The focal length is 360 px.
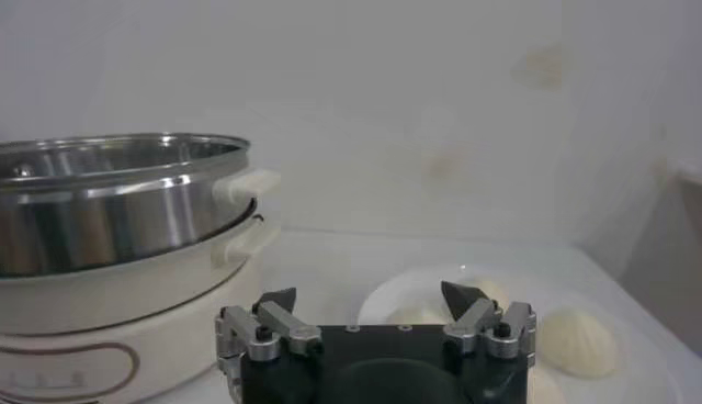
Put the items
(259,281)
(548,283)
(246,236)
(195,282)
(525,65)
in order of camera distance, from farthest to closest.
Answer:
(525,65) → (548,283) → (259,281) → (246,236) → (195,282)

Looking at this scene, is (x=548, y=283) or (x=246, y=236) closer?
(x=246, y=236)

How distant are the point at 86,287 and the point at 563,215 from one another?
2.328ft

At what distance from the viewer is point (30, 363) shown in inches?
10.98

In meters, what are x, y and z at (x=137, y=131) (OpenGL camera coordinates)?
(-0.447, 0.160, -0.741)

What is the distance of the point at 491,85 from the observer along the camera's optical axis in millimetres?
617

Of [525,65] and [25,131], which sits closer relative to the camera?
[525,65]

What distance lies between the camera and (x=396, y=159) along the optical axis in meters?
0.68

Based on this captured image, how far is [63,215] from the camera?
256 mm

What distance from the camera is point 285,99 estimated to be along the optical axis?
684 millimetres

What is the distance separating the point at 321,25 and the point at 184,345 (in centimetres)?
55.0

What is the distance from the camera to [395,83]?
64.1cm

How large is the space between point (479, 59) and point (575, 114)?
0.19 meters

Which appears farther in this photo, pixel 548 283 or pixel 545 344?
pixel 548 283

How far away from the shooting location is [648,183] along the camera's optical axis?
0.62 metres

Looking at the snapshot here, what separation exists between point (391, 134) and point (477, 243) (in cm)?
27.0

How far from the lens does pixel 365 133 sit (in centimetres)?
67.4

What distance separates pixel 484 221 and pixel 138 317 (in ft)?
1.91

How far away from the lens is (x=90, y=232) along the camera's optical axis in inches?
10.47

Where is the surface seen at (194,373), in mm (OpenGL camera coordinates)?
(-158, -164, -356)

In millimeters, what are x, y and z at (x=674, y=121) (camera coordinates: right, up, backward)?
(528, 144, -591)

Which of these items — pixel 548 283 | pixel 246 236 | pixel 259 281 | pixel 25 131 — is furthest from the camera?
pixel 25 131

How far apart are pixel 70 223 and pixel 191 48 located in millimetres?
539
